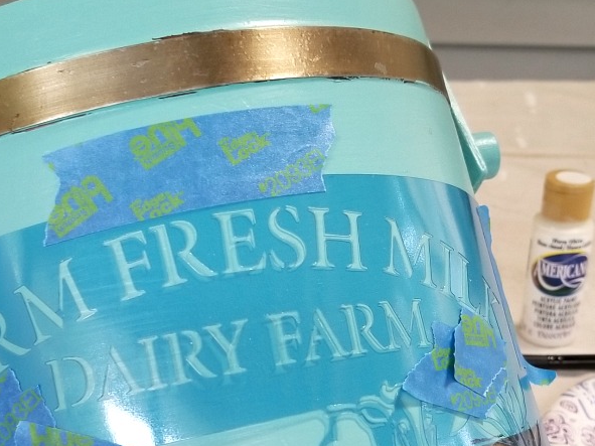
Operator: Between the blue painter's tape at [188, 167] and the paint bottle at [558, 259], which is at greater depth?
Robot: paint bottle
Operator: Answer this for the image: the paintbrush at [589, 360] closer to the camera than pixel [73, 238]? Write 1 for yes and 0 for no.
Robot: 0
Operator: Estimate how far from the lens pixel [6, 389] is. Give it in centimetres. Digits only.
Robot: 47.1
Operator: From this vantage point, how far off is pixel [473, 307]? Give it in centimetres. Digits only.
Robot: 50.5
Operator: Report the depth value at pixel [98, 427]. Give it in centimetres. Digits only.
Robot: 46.1
Operator: Roughly how far is the blue painter's tape at [188, 167] from the paintbrush at [589, 360] in the actual scene? Give it in centimetres. Digits only.
Robot: 39.1
Operator: Roughly how far is the paint bottle at [558, 259] from pixel [73, 238] in the actual scene? Give it in centimetres. Digits only.
Robot: 39.8
